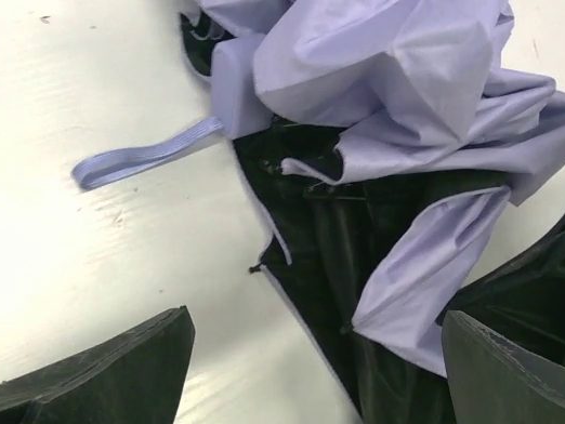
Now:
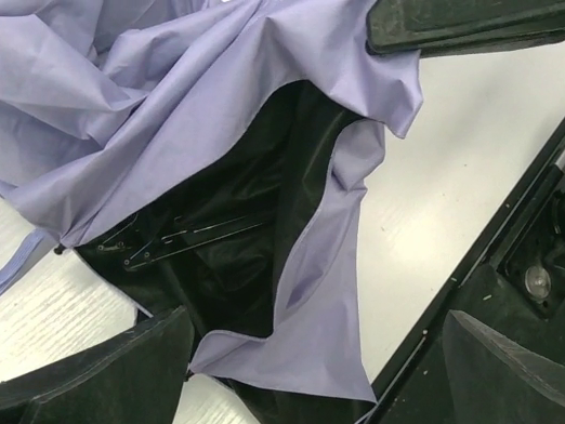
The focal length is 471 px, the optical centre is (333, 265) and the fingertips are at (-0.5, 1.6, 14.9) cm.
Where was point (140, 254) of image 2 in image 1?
[300, 187]
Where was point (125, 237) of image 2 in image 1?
[285, 161]
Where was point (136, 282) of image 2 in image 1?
[283, 211]
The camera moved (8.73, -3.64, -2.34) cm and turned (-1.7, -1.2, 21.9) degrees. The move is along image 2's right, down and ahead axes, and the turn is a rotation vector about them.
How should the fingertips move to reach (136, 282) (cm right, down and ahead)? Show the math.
Match in image 1: (283, 211)
Lens distortion: small
Without the rotation = (283, 211) rotated by (1.7, 1.2, -21.9) degrees = (273, 218)
Disparity in x = 273 - 136 = 137 px
Pixels from centre = 273 - 333 = -60 px
Depth = (focal length * move right - pixels from centre * move ahead) / disparity = (471 * 8.73 - (-60) * (-2.34)) / 137 = (4111.83 - 140.4) / 137 = 3971.43 / 137 = 29.0 cm
Right of the camera = (x - centre x) * depth / focal length = (136 - 333) * 29.0 / 471 = -12.1 cm
Down from the camera = (y - centre y) * depth / focal length = (282 - 265) * 29.0 / 471 = 1.0 cm
Offset = (right, down, depth) - fingertips = (-12.1, 1.0, 29.0) - (-0.5, 1.6, 14.9) = (-11.6, -0.6, 14.1) cm
Between the fingers? no
